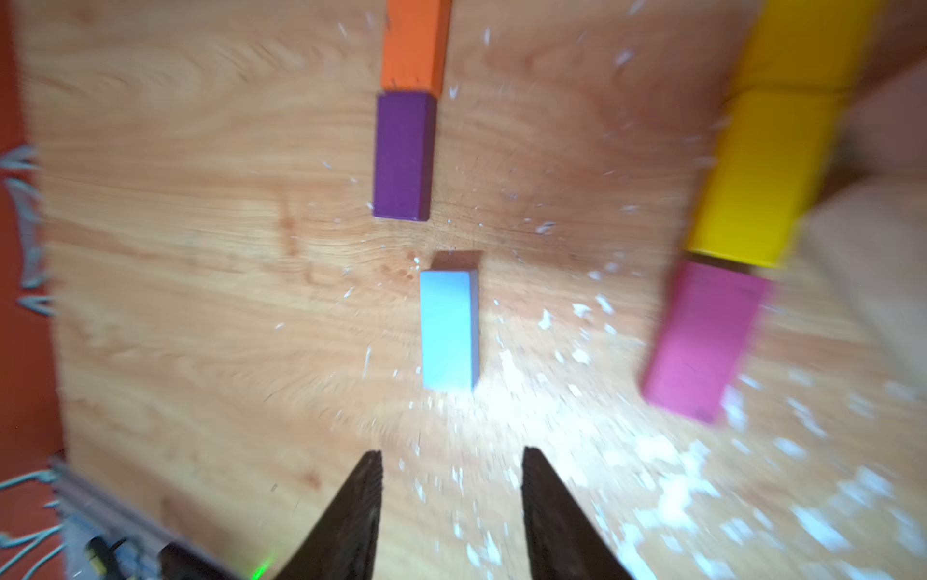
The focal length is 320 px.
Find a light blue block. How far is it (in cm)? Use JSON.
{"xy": [448, 332], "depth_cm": 17.2}
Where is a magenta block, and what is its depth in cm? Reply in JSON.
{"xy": [701, 337], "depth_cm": 13.4}
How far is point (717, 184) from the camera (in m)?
0.127
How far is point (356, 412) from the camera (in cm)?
22.3
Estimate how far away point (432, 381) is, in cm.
17.9
